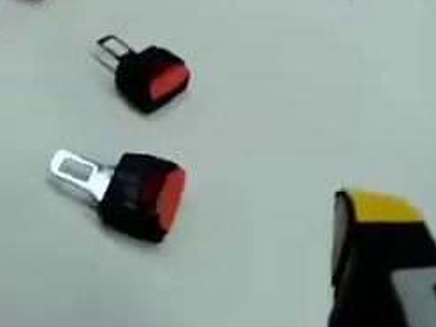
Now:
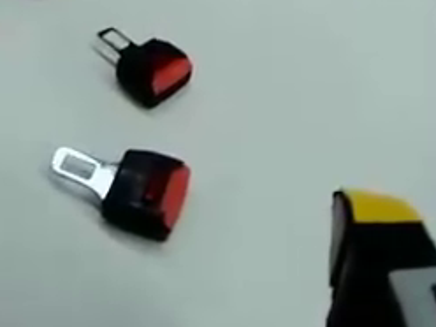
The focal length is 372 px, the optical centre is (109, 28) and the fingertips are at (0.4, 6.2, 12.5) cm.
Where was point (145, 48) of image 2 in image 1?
[143, 55]
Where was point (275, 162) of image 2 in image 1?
[274, 165]
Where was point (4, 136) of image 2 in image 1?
[6, 137]
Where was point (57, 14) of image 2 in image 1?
[58, 22]
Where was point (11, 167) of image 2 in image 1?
[11, 170]
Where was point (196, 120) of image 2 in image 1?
[194, 126]
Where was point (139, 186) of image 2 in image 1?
[134, 188]
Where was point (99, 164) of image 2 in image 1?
[96, 167]
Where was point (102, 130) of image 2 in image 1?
[100, 135]
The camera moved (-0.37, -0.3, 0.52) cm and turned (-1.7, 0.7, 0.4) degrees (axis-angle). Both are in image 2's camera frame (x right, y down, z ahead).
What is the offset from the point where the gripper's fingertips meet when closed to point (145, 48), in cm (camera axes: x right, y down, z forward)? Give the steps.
Match in image 1: (143, 55)
Lens distortion: small
Without the rotation = (143, 55) rotated by (1.7, -0.7, -0.4) degrees = (139, 44)
Shift in x = 139 - 145 = -6 px, too small to triangulate
Depth ≈ 30.3 cm
Right of the camera = (x - centre x) × depth / focal length = (145 - 109) × 30.3 / 372 = 2.9 cm
Down from the camera = (y - centre y) × depth / focal length = (48 - 28) × 30.3 / 372 = 1.6 cm
Offset = (right, down, depth) - fingertips = (2.9, 1.6, 30.3) - (0.4, 6.2, 12.5) = (2.5, -4.6, 17.8) cm
If I closed now, would that point be between the fingertips? no
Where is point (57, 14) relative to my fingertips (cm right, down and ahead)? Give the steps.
Match in image 1: (58, 22)
Lens distortion: small
Without the rotation = (58, 22) rotated by (1.7, -0.7, -0.4) degrees = (53, 11)
Shift in x = 53 - 57 = -4 px, too small to triangulate
Depth ≈ 37.0 cm
Right of the camera = (x - centre x) × depth / focal length = (57 - 109) × 37.0 / 372 = -5.2 cm
Down from the camera = (y - centre y) × depth / focal length = (14 - 28) × 37.0 / 372 = -1.4 cm
Offset = (right, down, depth) - fingertips = (-5.2, -1.4, 37.0) - (0.4, 6.2, 12.5) = (-5.6, -7.6, 24.5) cm
If I closed now, would that point be between the fingertips? no
